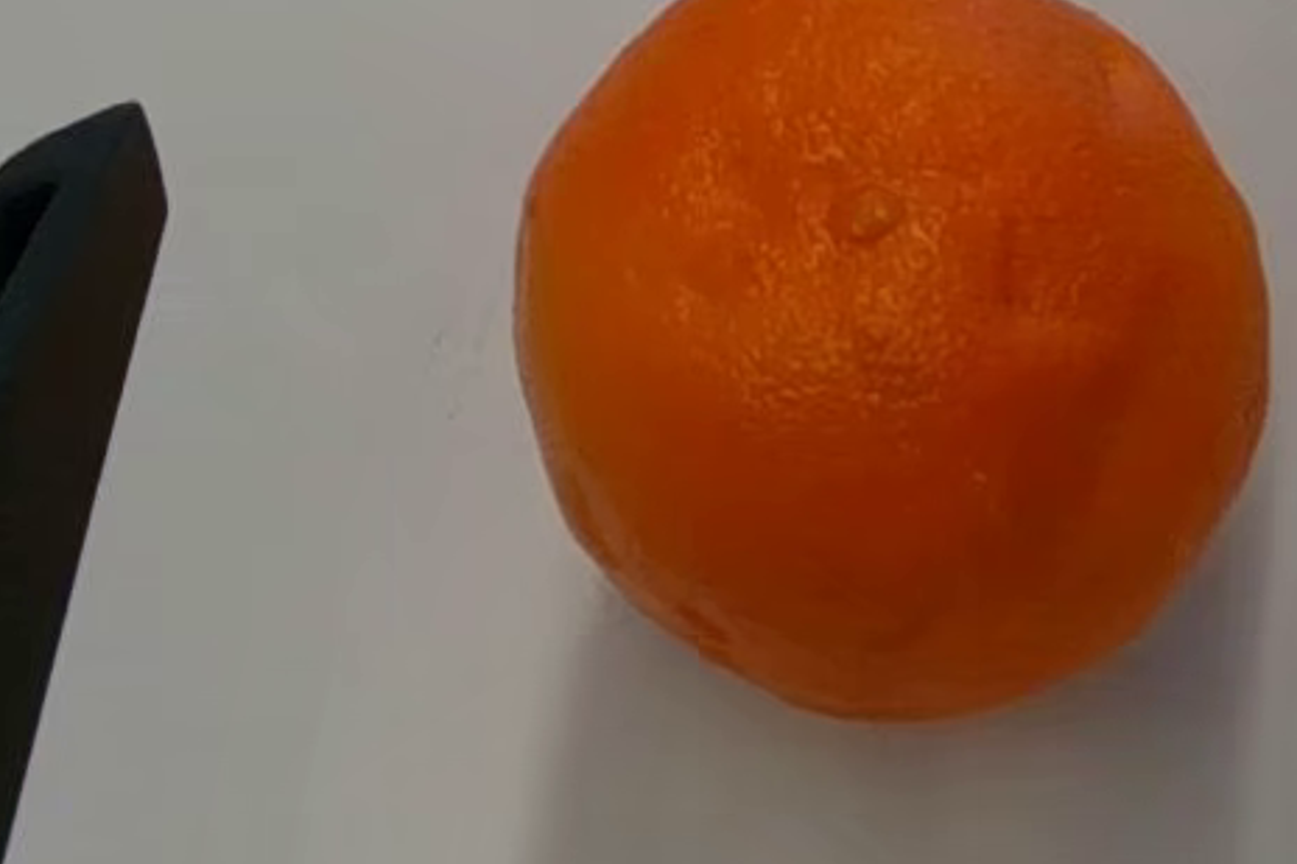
Looking at this photo, what's the depth of the orange?

14.8 centimeters

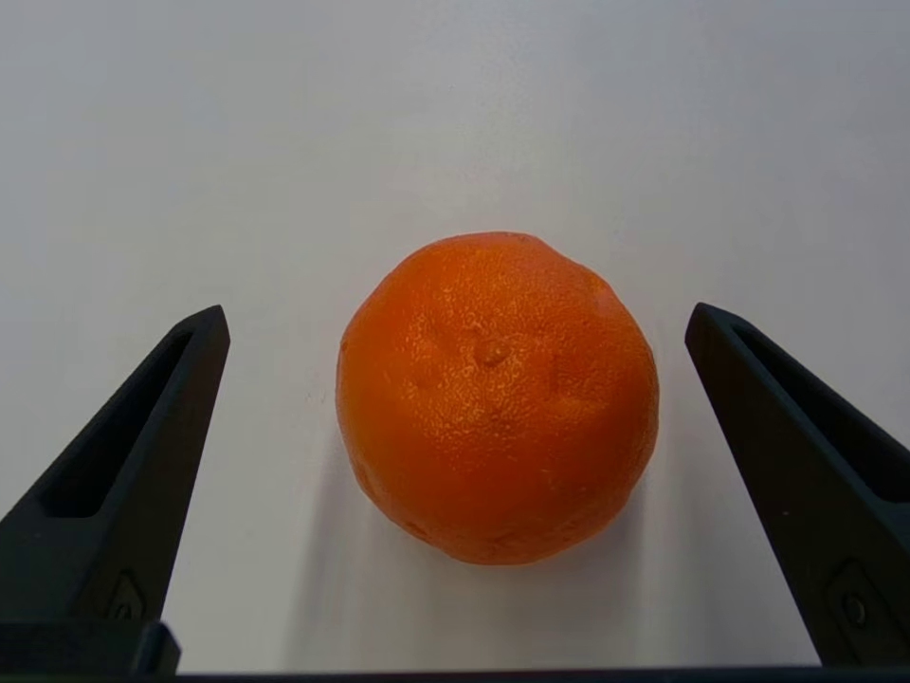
Looking at this photo, what's the depth of the orange?

11.2 centimeters

